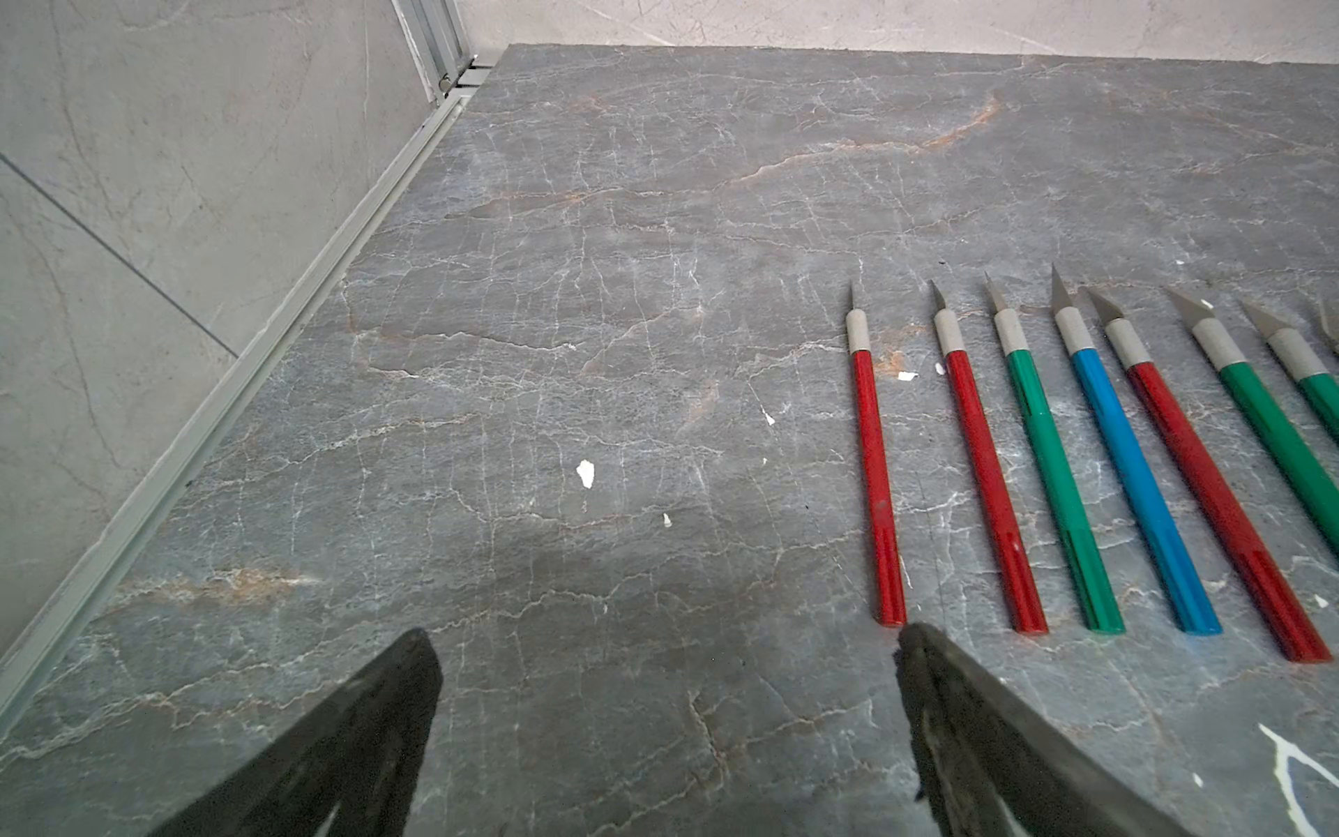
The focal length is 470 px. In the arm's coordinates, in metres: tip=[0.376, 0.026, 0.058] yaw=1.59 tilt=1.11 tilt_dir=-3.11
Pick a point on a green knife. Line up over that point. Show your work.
Green knife: at (1104, 620)
Going straight down, the gripper lands at: (676, 696)
Gap right in the picture ≈ 0.122 m
Gap up in the picture ≈ 0.016 m
Picture right, in the arm's axes = (cos(yaw), sin(yaw)) = (cos(1.59), sin(1.59)) = (-0.019, 1.000)
Picture up, in the arm's axes = (-sin(yaw), cos(yaw)) = (-1.000, -0.019)
Move = gap right × picture right + gap up × picture up = 0.122 × (-0.019, 1.000) + 0.016 × (-1.000, -0.019) = (-0.018, 0.122) m
Goal = tip + move = (0.376, 0.026) + (-0.018, 0.122) = (0.358, 0.148) m
Length of the move = √((-0.018)² + 0.122²) = 0.123 m
Lined up before moving (within 0.02 m)? 0.123 ≥ 0.02, so no
